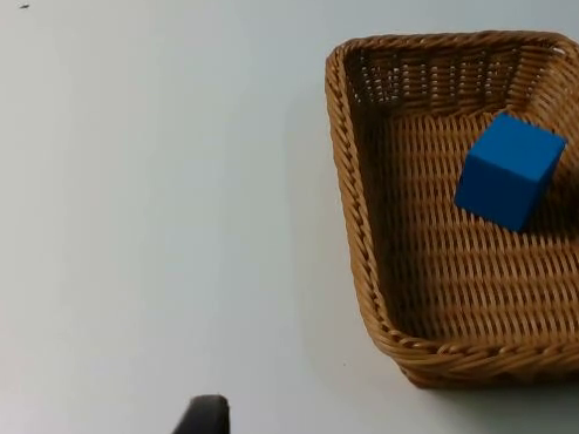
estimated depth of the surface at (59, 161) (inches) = 22.7
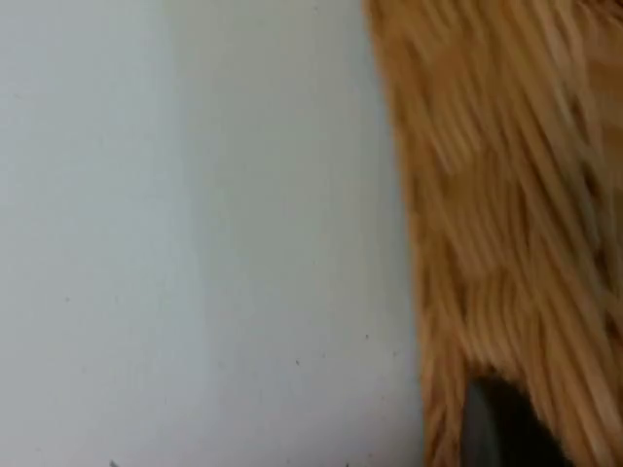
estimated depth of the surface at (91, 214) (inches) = 5.5
